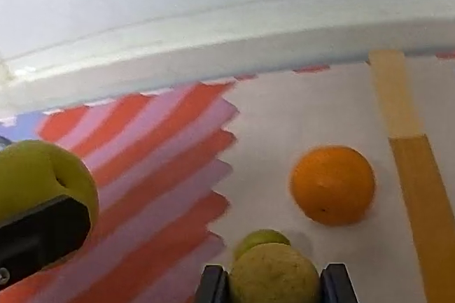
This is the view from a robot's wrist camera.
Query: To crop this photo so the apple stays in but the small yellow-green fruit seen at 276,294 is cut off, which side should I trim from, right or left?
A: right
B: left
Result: A
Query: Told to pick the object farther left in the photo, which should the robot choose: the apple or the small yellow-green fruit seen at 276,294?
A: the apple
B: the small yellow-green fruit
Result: A
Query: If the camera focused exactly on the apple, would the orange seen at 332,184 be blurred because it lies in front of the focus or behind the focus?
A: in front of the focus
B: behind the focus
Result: B
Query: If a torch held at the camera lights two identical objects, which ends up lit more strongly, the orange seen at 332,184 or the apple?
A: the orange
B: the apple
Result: B
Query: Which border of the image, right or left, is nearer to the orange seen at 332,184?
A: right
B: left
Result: A
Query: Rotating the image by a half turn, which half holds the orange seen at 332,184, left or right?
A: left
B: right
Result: A
